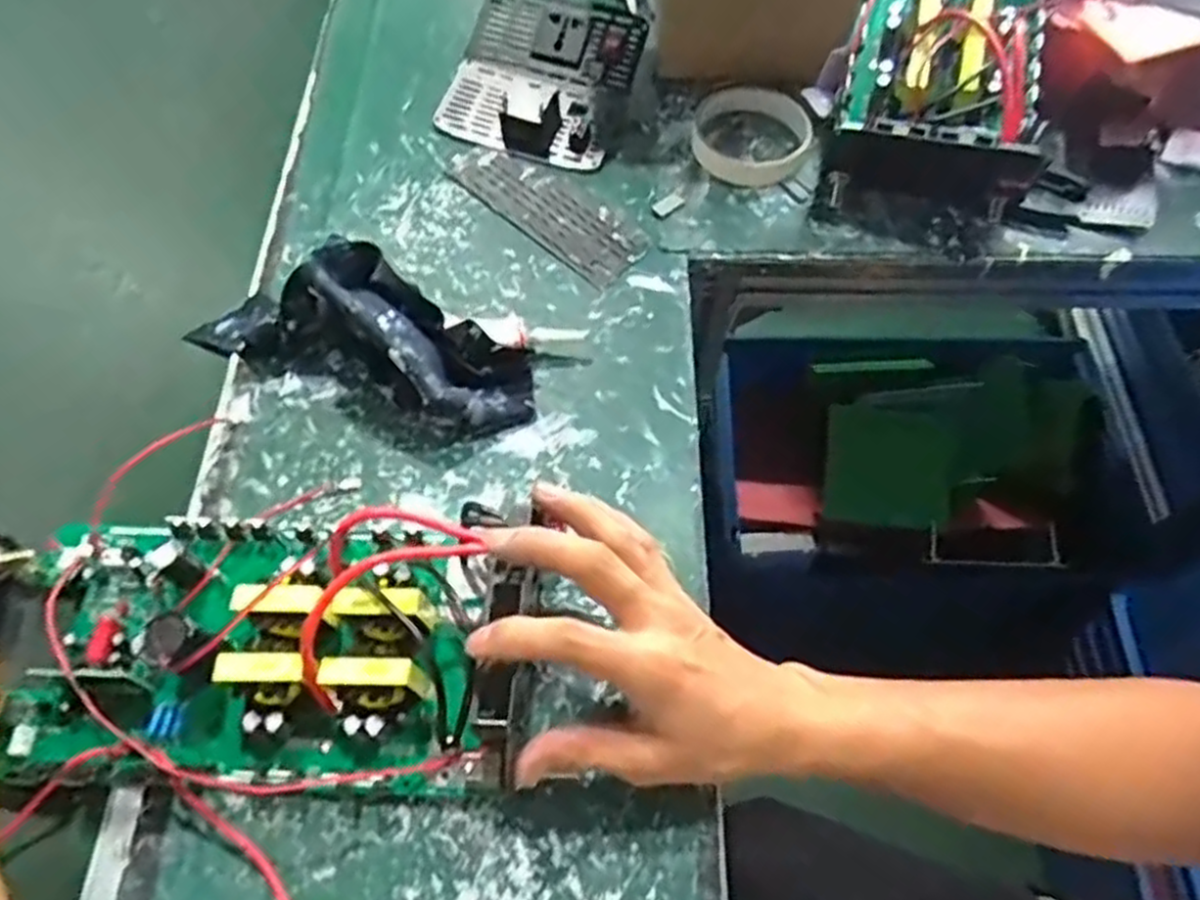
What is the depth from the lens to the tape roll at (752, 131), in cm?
55.6
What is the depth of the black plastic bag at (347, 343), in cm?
44.9
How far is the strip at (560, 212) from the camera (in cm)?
53.7
